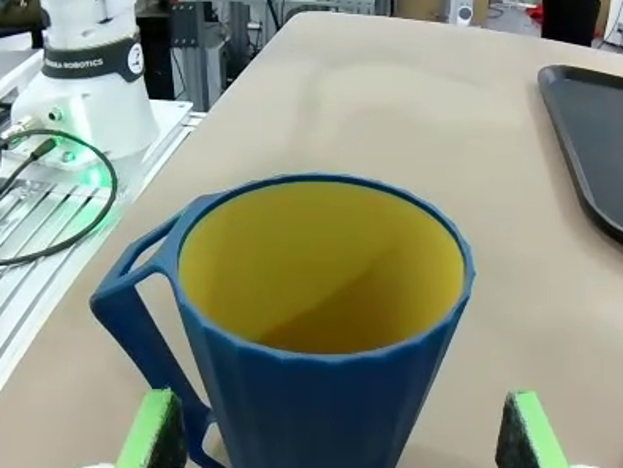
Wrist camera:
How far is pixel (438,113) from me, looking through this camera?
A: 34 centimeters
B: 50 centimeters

B

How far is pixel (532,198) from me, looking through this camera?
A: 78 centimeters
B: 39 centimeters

B

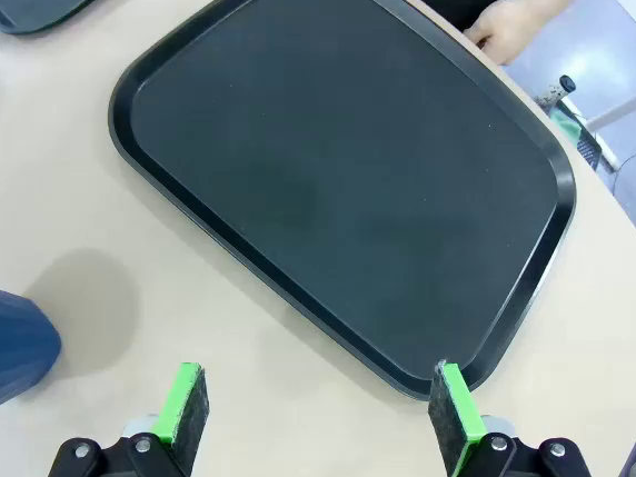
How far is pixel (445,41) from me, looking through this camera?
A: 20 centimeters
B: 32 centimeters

B

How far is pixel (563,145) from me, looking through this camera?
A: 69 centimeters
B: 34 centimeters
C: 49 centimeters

B

